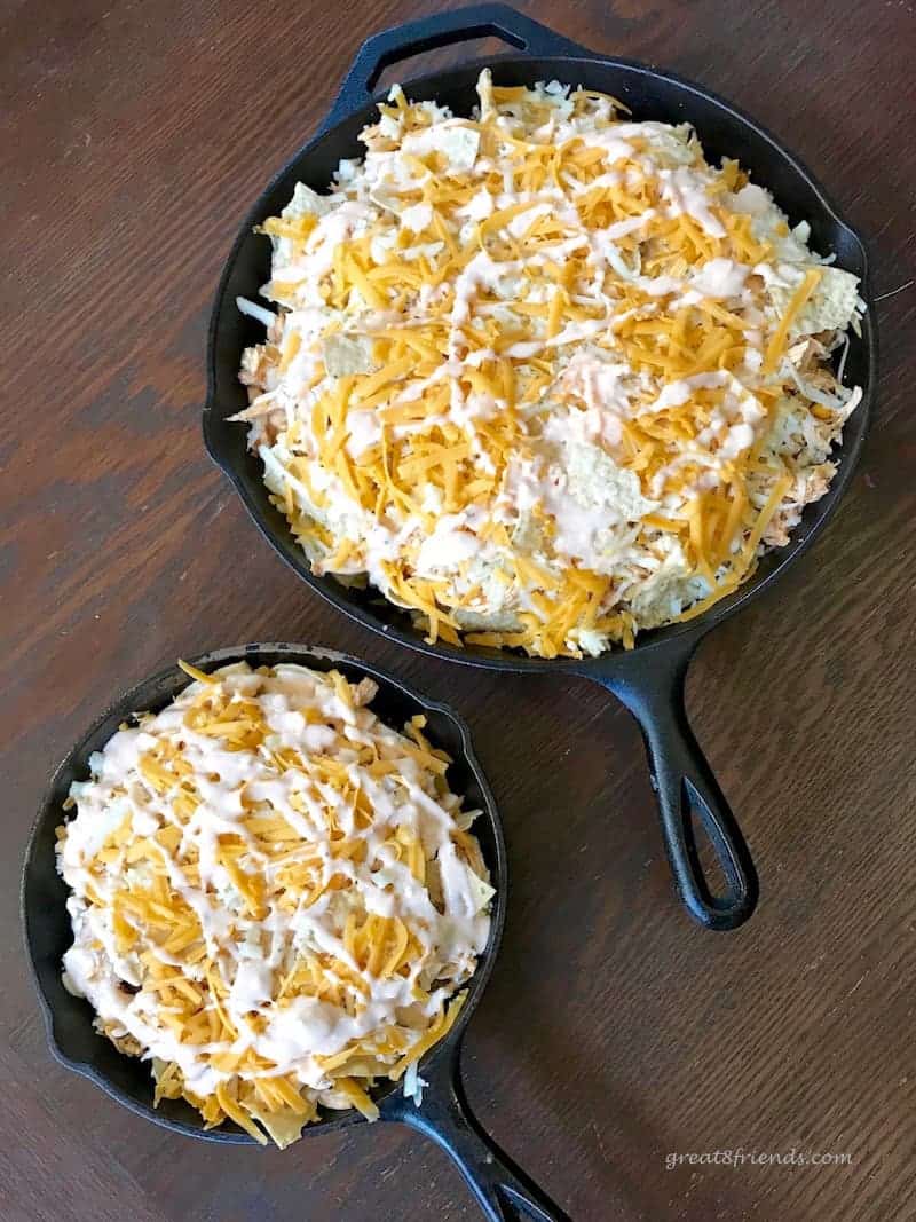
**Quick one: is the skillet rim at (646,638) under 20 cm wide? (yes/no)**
No.

